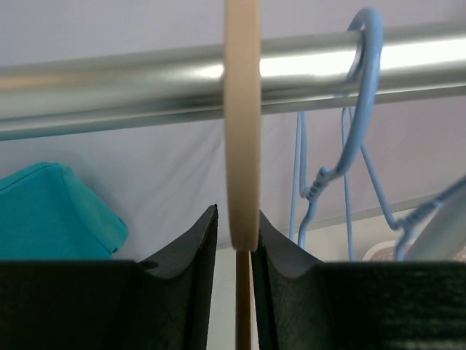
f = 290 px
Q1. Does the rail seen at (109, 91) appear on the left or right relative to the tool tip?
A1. left

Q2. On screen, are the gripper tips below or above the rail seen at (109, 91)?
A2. below

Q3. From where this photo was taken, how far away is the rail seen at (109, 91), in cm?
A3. 9.1 centimeters

